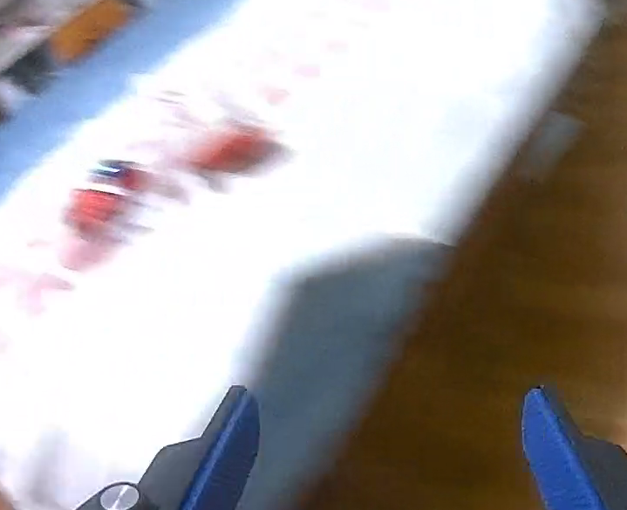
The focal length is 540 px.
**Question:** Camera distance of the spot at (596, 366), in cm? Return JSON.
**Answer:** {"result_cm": 72.1}

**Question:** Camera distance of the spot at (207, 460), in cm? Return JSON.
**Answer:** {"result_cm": 9.0}

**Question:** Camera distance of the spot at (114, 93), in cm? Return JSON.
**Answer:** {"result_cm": 113.8}

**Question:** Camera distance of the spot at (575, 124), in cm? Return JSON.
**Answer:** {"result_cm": 115.6}

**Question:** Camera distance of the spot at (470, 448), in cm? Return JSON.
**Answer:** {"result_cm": 72.1}

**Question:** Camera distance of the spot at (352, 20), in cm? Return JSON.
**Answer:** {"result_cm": 81.4}

